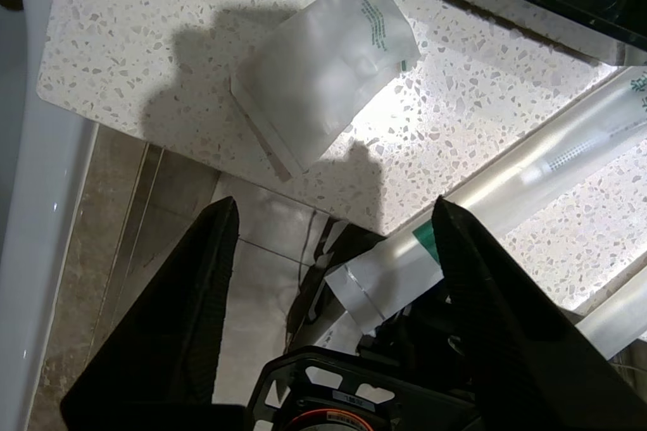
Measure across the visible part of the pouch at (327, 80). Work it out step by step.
True size ≈ 5.9 cm
Edges: (277, 28), (358, 112)
Size in the image = sqrt((358 - 277)^2 + (112 - 28)^2) = 117 px
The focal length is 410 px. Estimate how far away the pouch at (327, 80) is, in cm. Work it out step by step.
Distance = focal length * true size / size in the image = 410 * 5.9 / 117 = 20.7 cm
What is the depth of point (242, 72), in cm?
21.1
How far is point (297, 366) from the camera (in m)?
0.355
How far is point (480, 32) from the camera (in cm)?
20.6
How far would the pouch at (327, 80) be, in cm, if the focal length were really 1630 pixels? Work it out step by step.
Distance = focal length * true size / size in the image = 1630 * 5.9 / 117 = 82.2 cm
